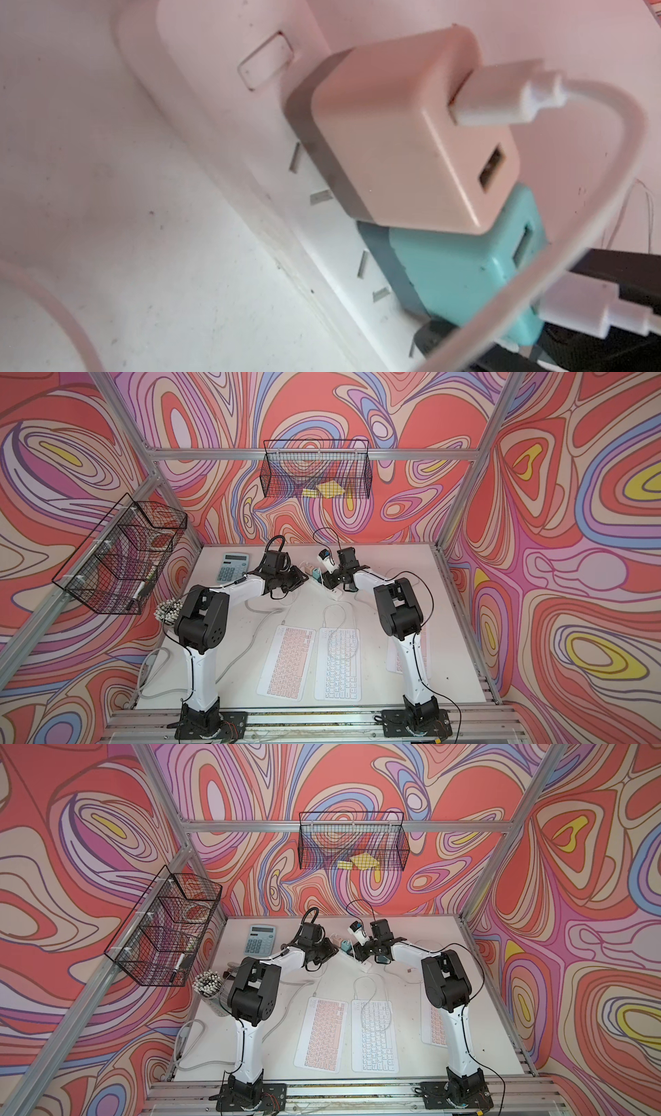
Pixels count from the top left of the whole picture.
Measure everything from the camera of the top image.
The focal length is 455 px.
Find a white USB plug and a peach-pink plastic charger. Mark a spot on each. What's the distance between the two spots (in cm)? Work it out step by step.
White USB plug: pixel (494, 98), depth ≈ 8.5 cm
Peach-pink plastic charger: pixel (403, 138), depth ≈ 9.4 cm
Gap across the image ≈ 1.7 cm
Depth gap = 9.4 - 8.5 = 0.9 cm
Distance = √(gap across the image² + depth gap²) = √(1.7² + 0.9²) = 1.9 cm
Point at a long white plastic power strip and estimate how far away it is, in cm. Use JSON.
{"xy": [222, 13], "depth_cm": 10.5}
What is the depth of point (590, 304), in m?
0.13
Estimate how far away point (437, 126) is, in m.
0.09
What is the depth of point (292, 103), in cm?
11.5
